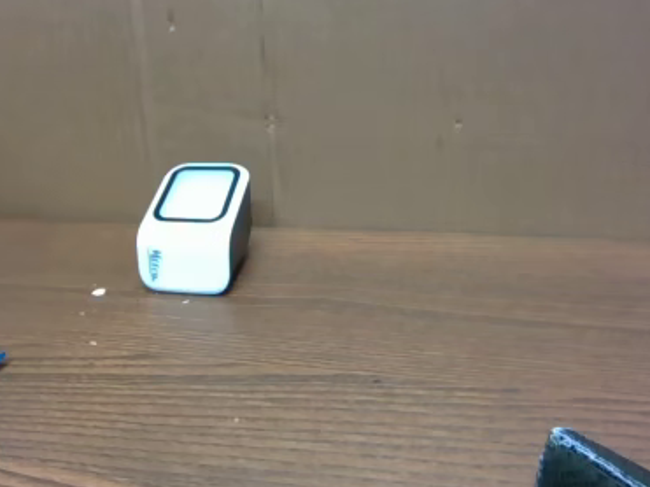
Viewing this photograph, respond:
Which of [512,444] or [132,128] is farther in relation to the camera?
[132,128]

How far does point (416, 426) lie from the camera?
0.366 metres

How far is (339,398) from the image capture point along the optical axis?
0.390 meters

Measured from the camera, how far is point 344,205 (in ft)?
2.140

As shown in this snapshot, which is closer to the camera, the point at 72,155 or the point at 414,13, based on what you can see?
the point at 414,13

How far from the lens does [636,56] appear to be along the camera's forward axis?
55.3 centimetres

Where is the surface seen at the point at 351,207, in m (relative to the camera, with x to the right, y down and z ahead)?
(0.028, -0.041, 0.652)

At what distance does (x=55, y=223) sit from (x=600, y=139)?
627 mm

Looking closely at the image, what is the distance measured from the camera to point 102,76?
63.0 cm

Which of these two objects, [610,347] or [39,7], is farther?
[39,7]

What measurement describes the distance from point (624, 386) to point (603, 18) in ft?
1.097

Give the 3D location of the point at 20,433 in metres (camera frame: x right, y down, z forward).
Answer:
(-0.203, 0.127, 0.356)

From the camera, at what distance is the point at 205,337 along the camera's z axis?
1.508ft

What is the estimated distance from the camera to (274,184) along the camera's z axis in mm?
654

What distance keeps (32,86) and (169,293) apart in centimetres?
33.5

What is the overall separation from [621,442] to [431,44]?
386 millimetres

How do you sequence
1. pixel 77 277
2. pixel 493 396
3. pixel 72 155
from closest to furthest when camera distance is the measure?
pixel 493 396 < pixel 77 277 < pixel 72 155

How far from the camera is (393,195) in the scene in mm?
639

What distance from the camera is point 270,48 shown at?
0.593m

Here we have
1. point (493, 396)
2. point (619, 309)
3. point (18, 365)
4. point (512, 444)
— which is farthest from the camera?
point (619, 309)

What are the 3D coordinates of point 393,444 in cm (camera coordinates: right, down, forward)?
(4.1, 12.3, 35.3)

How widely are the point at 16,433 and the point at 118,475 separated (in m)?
0.088

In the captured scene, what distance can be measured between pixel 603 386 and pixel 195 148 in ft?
1.528
